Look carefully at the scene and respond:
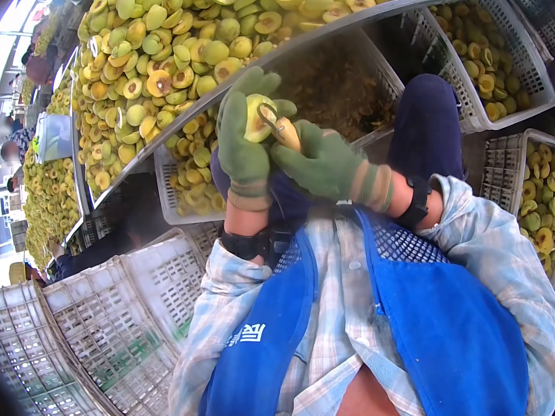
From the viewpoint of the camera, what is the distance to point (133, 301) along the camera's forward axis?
19.62 inches

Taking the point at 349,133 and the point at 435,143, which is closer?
the point at 435,143

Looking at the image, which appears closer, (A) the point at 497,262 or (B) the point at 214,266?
(A) the point at 497,262

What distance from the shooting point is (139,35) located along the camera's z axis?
1.201 feet

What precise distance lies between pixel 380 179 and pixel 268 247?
0.17 metres

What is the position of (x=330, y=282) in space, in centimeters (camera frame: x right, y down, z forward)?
(4.7, 6.8, 20.1)

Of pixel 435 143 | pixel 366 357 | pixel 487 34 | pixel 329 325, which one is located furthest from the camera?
pixel 487 34

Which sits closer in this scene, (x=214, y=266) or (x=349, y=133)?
(x=214, y=266)

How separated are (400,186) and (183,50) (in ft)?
1.68

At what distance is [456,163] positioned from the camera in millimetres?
308

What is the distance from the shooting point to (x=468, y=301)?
132mm

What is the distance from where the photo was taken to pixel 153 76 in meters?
0.42

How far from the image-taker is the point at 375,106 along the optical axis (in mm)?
625

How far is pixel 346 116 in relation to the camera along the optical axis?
0.65m

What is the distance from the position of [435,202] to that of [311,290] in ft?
0.56

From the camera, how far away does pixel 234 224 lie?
30.2 centimetres

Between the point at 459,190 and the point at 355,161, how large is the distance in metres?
0.14

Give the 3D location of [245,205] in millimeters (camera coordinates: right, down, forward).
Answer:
(-39, -2, 287)

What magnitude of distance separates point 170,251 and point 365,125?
71.2cm

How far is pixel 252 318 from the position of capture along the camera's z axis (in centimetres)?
20.1

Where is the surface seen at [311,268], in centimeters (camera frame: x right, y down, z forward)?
(3.3, 6.0, 22.7)

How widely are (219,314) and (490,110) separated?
79.4cm

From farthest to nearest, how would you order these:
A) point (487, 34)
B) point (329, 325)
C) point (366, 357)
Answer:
point (487, 34) > point (329, 325) > point (366, 357)
